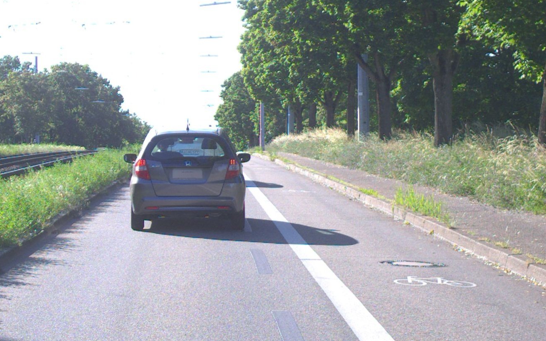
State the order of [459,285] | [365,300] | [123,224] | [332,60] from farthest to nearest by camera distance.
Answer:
[332,60] → [123,224] → [459,285] → [365,300]

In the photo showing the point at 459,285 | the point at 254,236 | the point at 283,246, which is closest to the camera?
the point at 459,285

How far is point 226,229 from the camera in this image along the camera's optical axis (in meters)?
20.7

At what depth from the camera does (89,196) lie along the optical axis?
24940 millimetres

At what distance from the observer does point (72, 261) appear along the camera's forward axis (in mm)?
15777

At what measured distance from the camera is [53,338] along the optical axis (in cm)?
1011

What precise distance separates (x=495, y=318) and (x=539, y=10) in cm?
1659

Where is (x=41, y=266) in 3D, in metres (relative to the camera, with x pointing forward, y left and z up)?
(15.18, 2.45, -1.01)

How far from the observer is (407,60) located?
51583 mm

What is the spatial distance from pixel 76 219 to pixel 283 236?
4.12 metres

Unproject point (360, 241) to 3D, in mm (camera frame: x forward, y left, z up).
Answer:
(18980, -1150, -928)

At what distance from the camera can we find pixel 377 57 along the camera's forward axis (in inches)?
2344

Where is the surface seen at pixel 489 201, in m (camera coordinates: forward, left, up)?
(25.62, -3.83, -0.54)

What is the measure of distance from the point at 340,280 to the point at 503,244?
4.02m

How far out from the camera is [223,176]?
64.8 ft

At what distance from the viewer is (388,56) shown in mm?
51462

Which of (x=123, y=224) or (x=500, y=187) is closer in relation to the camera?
(x=123, y=224)

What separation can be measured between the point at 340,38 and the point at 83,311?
49.9 m

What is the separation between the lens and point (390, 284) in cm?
1383

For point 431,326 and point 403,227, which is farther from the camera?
point 403,227

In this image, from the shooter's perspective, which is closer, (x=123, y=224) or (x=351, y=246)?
(x=351, y=246)

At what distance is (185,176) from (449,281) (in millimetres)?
6182

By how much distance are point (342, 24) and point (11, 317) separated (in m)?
38.6
